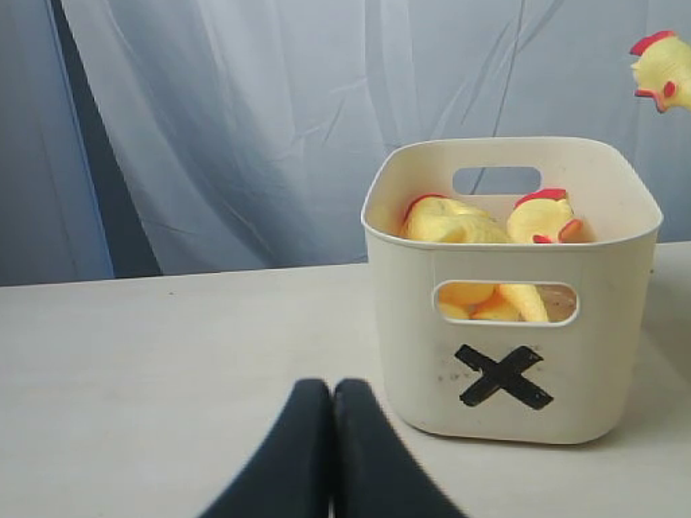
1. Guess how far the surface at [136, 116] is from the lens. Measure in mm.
948 mm
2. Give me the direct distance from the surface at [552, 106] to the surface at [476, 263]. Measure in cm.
56.8 cm
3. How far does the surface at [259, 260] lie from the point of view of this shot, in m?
1.004 m
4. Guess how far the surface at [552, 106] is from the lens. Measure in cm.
87.4 cm
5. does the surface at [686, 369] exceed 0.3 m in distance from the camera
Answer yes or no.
yes
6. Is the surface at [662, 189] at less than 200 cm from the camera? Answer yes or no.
yes
